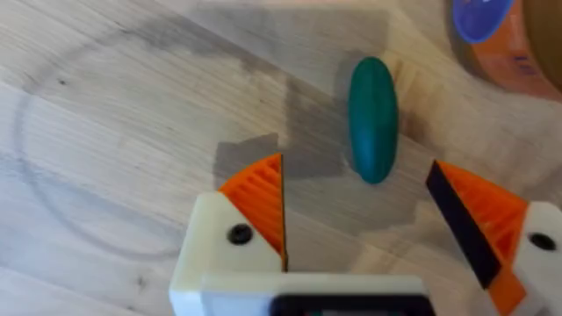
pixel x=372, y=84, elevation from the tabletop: 1.0 in.
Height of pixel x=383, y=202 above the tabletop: 0.0 in.
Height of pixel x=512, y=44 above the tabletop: 2.5 in.
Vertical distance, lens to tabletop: 9.2 in.
